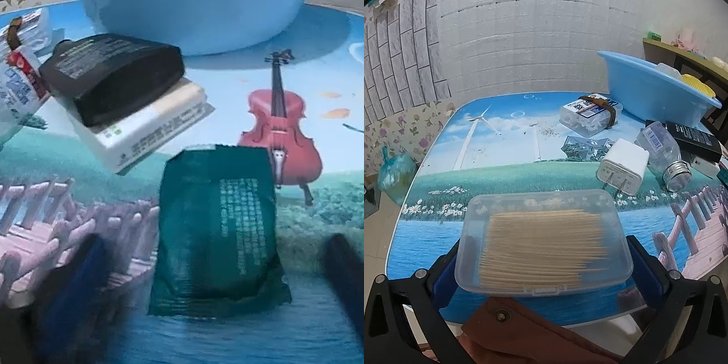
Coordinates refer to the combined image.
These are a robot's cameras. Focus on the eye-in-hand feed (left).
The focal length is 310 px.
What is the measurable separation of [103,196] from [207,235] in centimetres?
5.6

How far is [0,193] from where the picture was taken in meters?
0.15

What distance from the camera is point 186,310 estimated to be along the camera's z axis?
11.0 cm

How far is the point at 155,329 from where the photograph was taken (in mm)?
107

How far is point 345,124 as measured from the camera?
160 mm

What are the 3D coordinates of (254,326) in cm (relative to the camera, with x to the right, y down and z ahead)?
(2.6, 5.5, 10.4)

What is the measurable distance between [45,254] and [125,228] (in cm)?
4.0

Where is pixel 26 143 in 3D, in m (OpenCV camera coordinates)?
(-0.098, -0.022, 0.174)

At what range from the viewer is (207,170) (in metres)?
0.14

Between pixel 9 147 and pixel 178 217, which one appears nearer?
pixel 178 217

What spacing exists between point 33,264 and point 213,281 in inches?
3.19

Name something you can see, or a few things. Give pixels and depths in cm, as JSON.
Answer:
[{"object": "box", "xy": [152, 128], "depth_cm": 14.8}, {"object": "flask", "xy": [120, 75], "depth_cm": 13.0}, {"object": "packet", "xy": [219, 240], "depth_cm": 11.9}]

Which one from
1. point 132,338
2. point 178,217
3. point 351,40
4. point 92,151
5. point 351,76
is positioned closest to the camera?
point 132,338

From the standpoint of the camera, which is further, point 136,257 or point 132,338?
point 136,257

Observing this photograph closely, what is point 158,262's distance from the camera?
122 millimetres

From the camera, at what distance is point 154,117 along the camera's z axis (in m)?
0.14

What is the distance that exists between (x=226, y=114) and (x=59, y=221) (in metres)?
0.11

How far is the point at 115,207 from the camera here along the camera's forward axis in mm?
142
